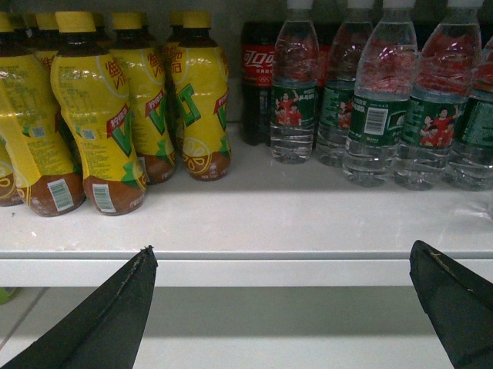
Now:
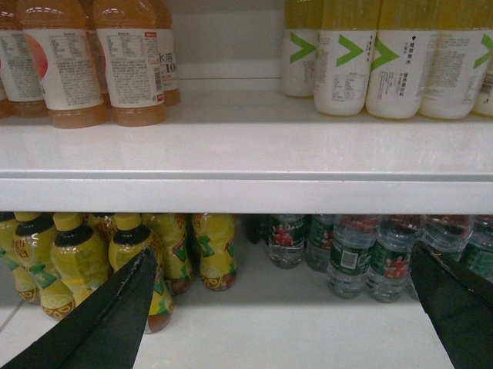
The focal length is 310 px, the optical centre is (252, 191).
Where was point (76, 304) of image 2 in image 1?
[12, 165]
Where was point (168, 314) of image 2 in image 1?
[139, 189]
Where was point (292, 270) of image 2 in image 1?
[299, 166]
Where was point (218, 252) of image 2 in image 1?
[205, 115]
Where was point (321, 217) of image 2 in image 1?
[338, 82]
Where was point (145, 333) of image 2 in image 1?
[108, 212]
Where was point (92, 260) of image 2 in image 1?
[28, 86]
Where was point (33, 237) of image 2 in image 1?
out of view
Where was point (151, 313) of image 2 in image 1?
[113, 179]
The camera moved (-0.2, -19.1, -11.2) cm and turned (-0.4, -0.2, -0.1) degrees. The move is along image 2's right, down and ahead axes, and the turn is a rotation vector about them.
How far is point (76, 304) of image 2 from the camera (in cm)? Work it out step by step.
Same point in image 1: (12, 165)
Lens distortion: small
Corrected for the turn = (12, 165) rotated by (0.4, 0.2, 0.1) degrees = (14, 162)
Disparity in y = 162 - 304 = -142 px
Pixels from centre = 162 - 191 = -29 px
Depth = (focal length · move down - pixels from centre · move ahead) / disparity = (310 · (-19.1) - (-29) · (-11.2)) / (-142) = (-5921 - 324.8) / (-142) = -6245.8 / (-142) = 44.0 cm
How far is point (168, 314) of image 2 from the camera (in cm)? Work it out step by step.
Same point in image 1: (139, 189)
Lens distortion: small
Corrected for the turn = (139, 189) rotated by (0.4, 0.2, 0.1) degrees = (140, 187)
Disparity in y = 187 - 314 = -127 px
Pixels from centre = 187 - 191 = -4 px
Depth = (focal length · move down - pixels from centre · move ahead) / disparity = (310 · (-19.1) - (-4) · (-11.2)) / (-127) = (-5921 - 44.8) / (-127) = -5965.8 / (-127) = 47.0 cm
